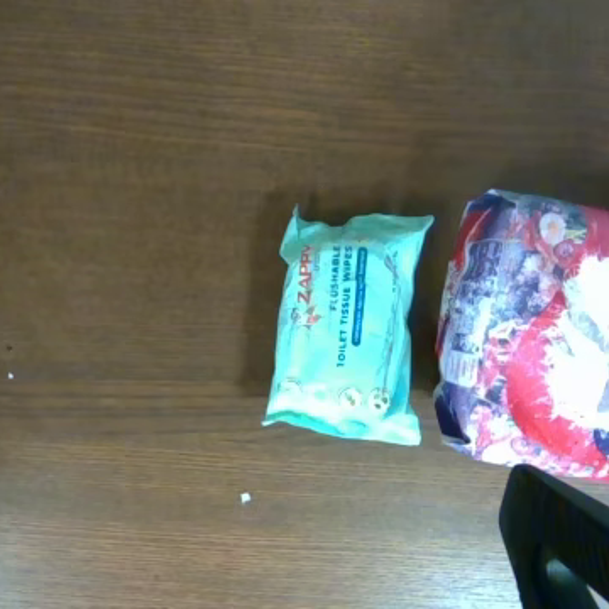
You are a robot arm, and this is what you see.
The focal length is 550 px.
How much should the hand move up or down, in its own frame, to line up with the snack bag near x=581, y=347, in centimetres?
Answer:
5.9 down
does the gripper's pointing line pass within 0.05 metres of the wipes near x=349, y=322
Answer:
no
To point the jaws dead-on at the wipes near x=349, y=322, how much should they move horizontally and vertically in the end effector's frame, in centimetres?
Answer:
5.8 right, 5.8 down
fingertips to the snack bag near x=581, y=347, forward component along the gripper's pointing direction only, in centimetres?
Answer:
15.2
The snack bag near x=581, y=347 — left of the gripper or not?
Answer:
no
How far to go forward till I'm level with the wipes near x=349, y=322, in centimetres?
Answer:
17.6
